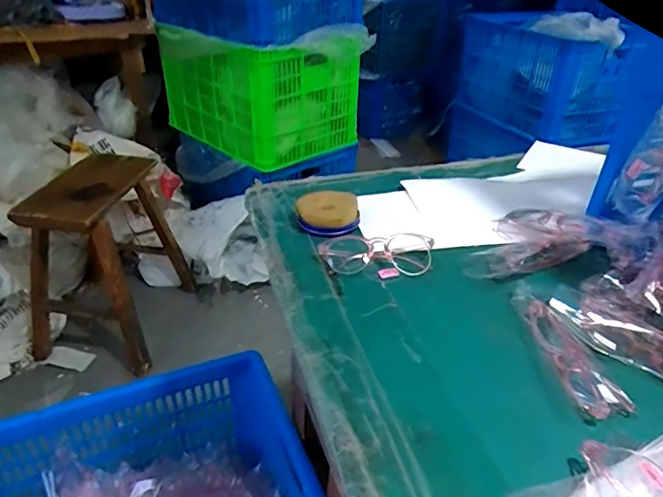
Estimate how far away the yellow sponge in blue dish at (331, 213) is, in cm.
61.3
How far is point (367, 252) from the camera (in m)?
0.53
